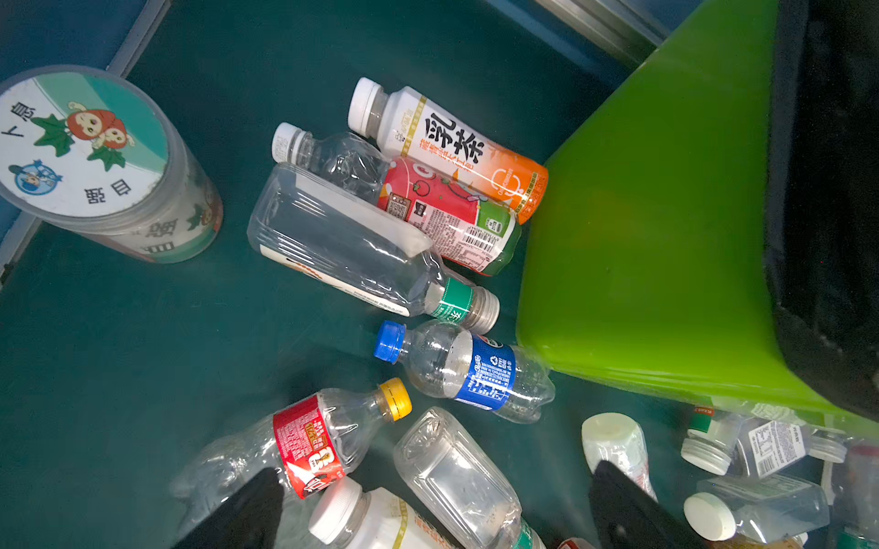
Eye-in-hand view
**Question:** Report the depth value at the blue-capped bottle at (459, 364). Tell me briefly.
**Answer:** Somewhere near 240 mm.

**Question:** How long would the blue-capped bottle at (459, 364) be if I held it up to a ruler? Tell me briefly.
**Answer:** I'd guess 155 mm.

**Question:** Work out how far the white-capped bottle at (355, 519) is from the camera's viewpoint. Tell me briefly.
**Answer:** Roughly 218 mm from the viewpoint.

